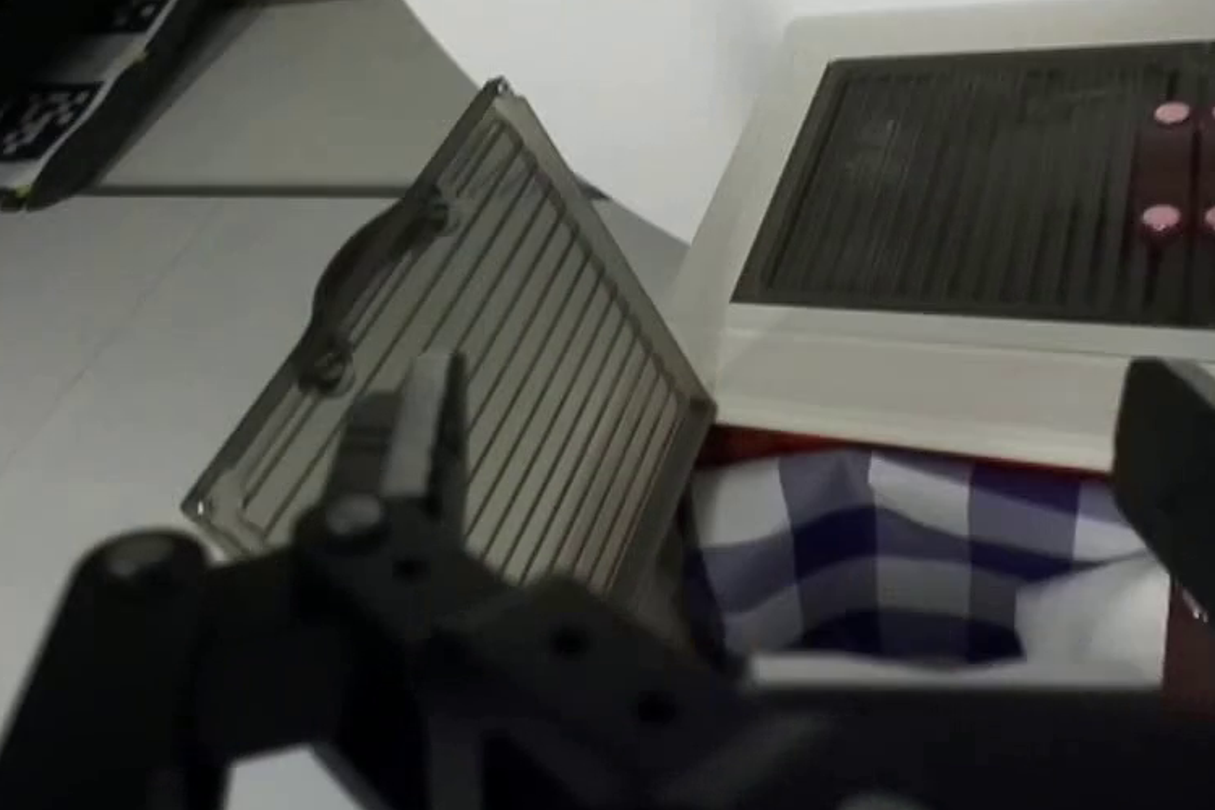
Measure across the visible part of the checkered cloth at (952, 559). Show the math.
Real size ≈ 17.7 cm
Opposite edges: (691, 547), (1095, 566)
Apparent size = √((1095 − 691)² + (566 − 547)²) = 404 px
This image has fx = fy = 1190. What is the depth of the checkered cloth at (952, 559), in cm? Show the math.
Depth = focal length × real size / apparent size = 1190 × 17.7 / 404 = 52.1 cm
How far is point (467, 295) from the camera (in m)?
0.440
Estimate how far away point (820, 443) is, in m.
0.547
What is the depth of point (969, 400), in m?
0.490
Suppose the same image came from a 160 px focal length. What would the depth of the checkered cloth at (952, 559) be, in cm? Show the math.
Depth = focal length × real size / apparent size = 160 × 17.7 / 404 = 7.0 cm
